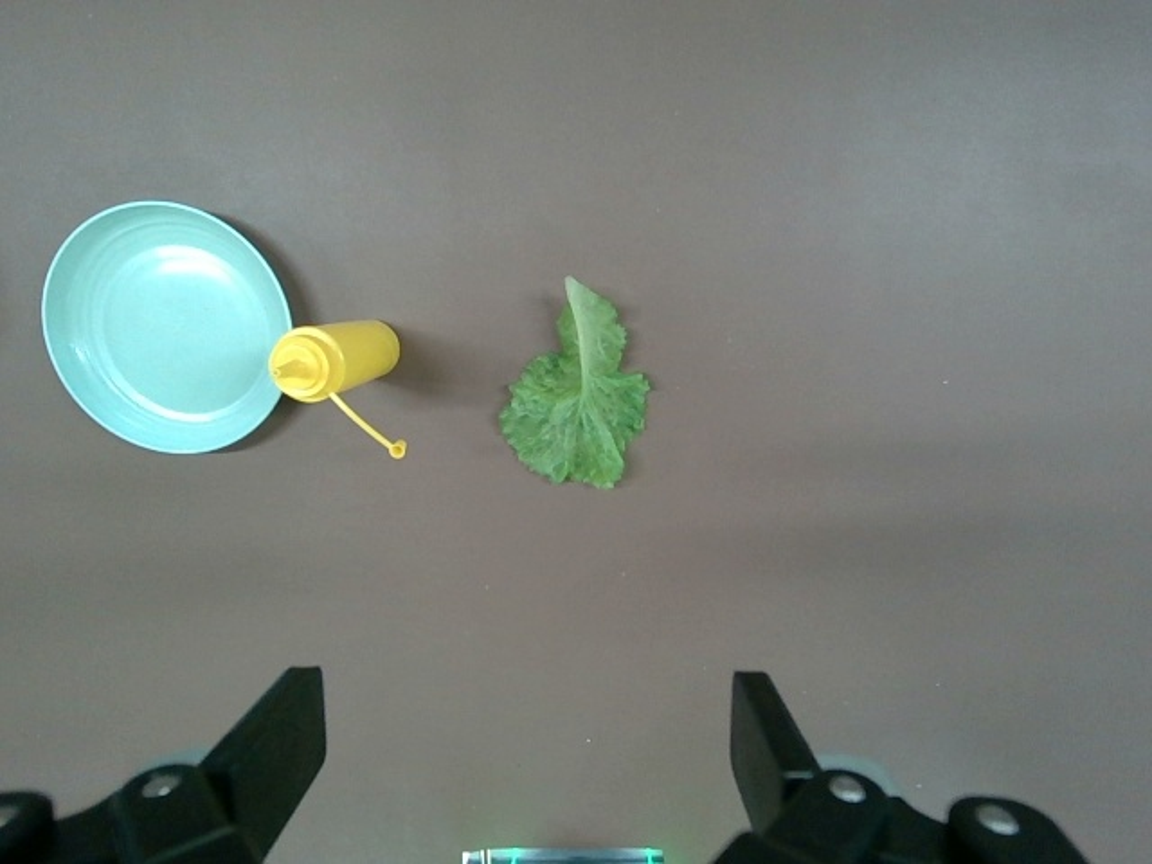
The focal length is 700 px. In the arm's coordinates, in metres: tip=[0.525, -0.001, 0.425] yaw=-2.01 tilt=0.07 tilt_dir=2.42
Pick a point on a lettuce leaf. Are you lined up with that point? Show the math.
Lettuce leaf: at (569, 422)
Spot straight below the gripper: (571, 415)
Gap right in the picture ≈ -0.002 m
Gap up in the picture ≈ -0.005 m
Picture right, in the arm's axes = (cos(yaw), sin(yaw)) = (cos(-2.01), sin(-2.01)) = (-0.425, -0.905)
Picture up, in the arm's axes = (-sin(yaw), cos(yaw)) = (0.905, -0.425)
Move = gap right × picture right + gap up × picture up = -0.002 × (-0.425, -0.905) + (-0.005) × (0.905, -0.425) = (-0.004, 0.004) m
Target = tip + move = (0.525, -0.001) + (-0.004, 0.004) = (0.521, 0.003) m
Distance to move = √((-0.004)² + 0.004²) = 0.006 m
Lined up (within 0.02 m)? 0.006 < 0.02, so yes
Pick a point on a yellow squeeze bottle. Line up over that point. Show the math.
Yellow squeeze bottle: at (321, 360)
Spot straight below the gripper: (571, 415)
Gap right in the picture ≈ -0.151 m
Gap up in the picture ≈ 0.058 m
Picture right, in the arm's axes = (cos(yaw), sin(yaw)) = (cos(-2.01), sin(-2.01)) = (-0.425, -0.905)
Picture up, in the arm's axes = (-sin(yaw), cos(yaw)) = (0.905, -0.425)
Move = gap right × picture right + gap up × picture up = -0.151 × (-0.425, -0.905) + 0.058 × (0.905, -0.425) = (0.117, 0.112) m
Target = tip + move = (0.525, -0.001) + (0.117, 0.112) = (0.642, 0.111) m
Distance to move = √(0.117² + 0.112²) = 0.162 m
Lined up to begin with (within 0.02 m)? 0.162 ≥ 0.02, so no
